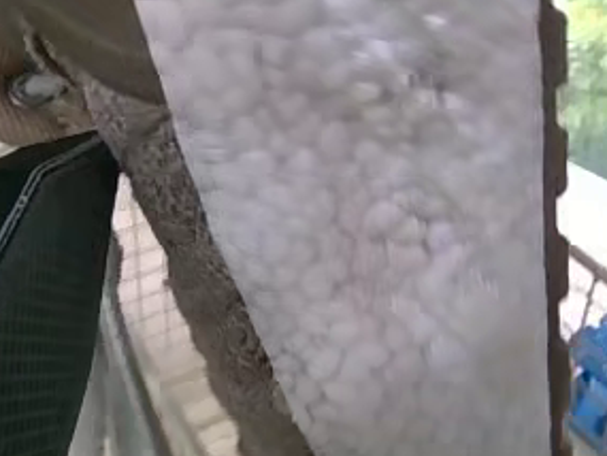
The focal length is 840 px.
* **camera-to-point at (350, 171) distance:** 78 mm
* **camera range to the point at (525, 275):** 87 mm
* **the point at (350, 171) to the point at (525, 275) straight line:** 23 mm
